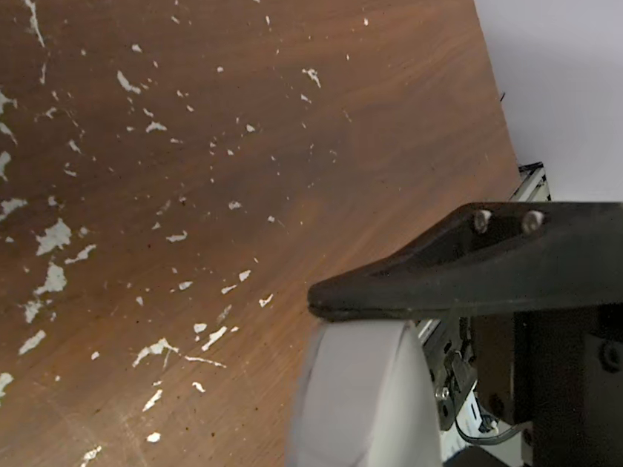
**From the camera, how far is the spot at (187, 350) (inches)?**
10.2 in from the camera.

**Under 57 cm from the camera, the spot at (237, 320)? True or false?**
True.

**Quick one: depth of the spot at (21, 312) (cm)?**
Looks like 21.3 cm.

